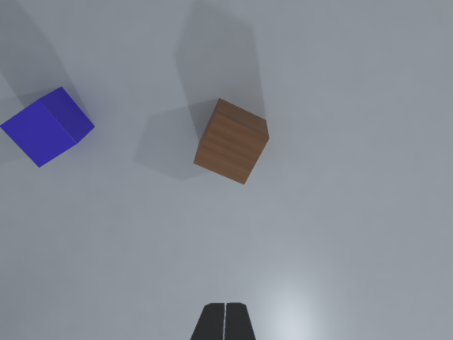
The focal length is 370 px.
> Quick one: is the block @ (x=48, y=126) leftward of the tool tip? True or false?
true
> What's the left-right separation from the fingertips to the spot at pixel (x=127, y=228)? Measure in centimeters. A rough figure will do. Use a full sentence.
For the fingers to line up with the spot at pixel (x=127, y=228), the hand should shift 10 cm left.
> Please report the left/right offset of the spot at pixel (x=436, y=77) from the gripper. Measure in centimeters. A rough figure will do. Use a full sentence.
Taken left-right from the claw, the spot at pixel (x=436, y=77) is located 15 cm right.
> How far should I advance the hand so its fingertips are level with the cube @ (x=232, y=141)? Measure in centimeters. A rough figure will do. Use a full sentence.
Depth-wise, along the approach, the cube @ (x=232, y=141) lies in front of the fingers by 13 cm.
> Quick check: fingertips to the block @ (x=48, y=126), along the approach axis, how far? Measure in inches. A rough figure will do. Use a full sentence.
Moving straight along its axis, the tool tip reaches the level of the block @ (x=48, y=126) after 5 in.
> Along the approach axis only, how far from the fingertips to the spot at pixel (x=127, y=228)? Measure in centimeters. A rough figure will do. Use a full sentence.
Along where the gripper points, the separation between its tips and the spot at pixel (x=127, y=228) is 17 cm.
